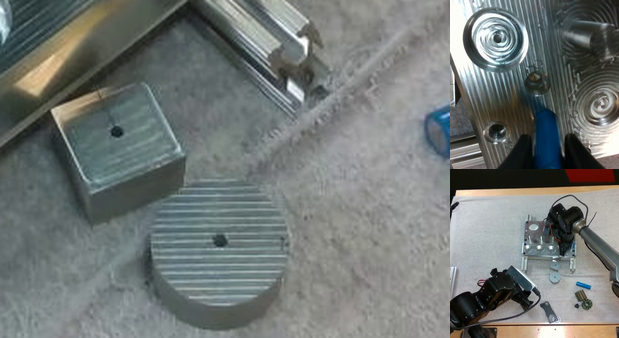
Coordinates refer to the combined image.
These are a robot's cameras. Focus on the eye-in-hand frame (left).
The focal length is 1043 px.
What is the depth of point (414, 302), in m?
0.39
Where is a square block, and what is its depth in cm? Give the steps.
Position in the image: (112, 149)
Opposite edges: (95, 92), (144, 206)
Apparent span = sqrt((144 - 95)**2 + (206 - 92)**2) = 124 px
Real span ~ 4.8 cm
Distance from the camera = focal length * real span / apparent span = 1043 * 4.8 / 124 = 40.4 cm
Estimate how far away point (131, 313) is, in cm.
39.4
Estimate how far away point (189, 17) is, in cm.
44.0
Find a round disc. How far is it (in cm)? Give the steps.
Position in the image: (219, 251)
Opposite edges: (219, 180), (219, 330)
Apparent span = 330 - 180 = 150 px
Real span ~ 5.5 cm
Distance from the camera = focal length * real span / apparent span = 1043 * 5.5 / 150 = 38.2 cm
